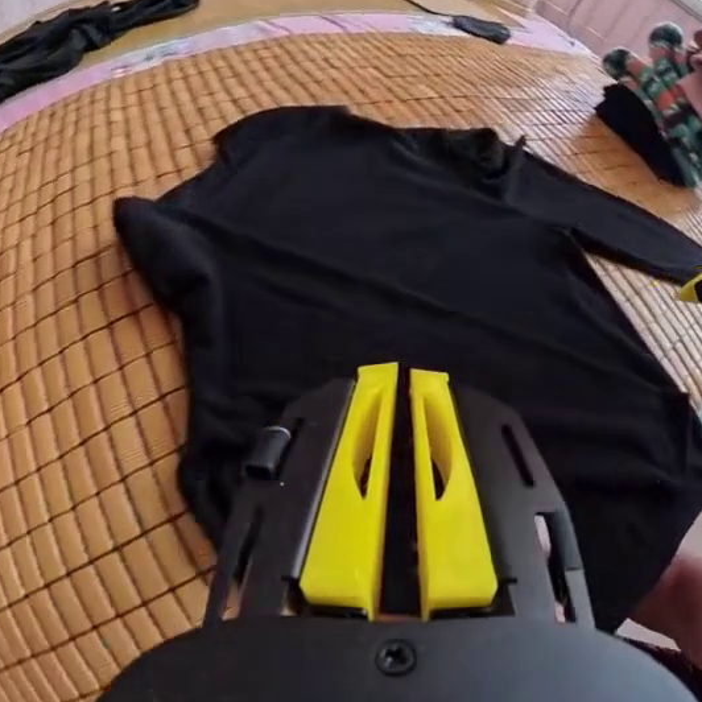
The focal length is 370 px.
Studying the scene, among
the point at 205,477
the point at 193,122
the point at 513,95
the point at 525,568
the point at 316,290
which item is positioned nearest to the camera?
the point at 525,568

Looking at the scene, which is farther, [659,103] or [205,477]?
[659,103]

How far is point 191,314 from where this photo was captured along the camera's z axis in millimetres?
248

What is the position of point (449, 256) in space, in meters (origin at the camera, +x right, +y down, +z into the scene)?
(0.083, -0.082, 0.305)

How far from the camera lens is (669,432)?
0.822 feet

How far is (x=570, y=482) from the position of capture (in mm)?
227

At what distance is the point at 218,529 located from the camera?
20.0 centimetres

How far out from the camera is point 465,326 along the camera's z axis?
0.899ft

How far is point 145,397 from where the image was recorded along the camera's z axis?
23.4cm

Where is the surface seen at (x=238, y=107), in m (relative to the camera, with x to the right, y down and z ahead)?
(-0.143, -0.285, 0.382)

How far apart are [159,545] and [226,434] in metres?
0.083

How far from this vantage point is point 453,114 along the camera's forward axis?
42.2 centimetres

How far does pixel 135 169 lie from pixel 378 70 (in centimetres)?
36.1

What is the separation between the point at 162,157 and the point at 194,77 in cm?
19.0

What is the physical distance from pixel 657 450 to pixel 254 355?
13.28 inches

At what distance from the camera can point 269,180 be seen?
317mm

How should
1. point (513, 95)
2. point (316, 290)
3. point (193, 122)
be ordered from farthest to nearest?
point (513, 95)
point (193, 122)
point (316, 290)

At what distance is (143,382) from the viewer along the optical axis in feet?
0.780

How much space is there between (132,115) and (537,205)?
49.1cm

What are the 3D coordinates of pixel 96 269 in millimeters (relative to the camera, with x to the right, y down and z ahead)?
(-213, -67, 270)

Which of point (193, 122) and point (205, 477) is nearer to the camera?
point (205, 477)

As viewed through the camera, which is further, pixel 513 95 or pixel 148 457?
pixel 513 95

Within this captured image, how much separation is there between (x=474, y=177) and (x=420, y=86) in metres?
0.215
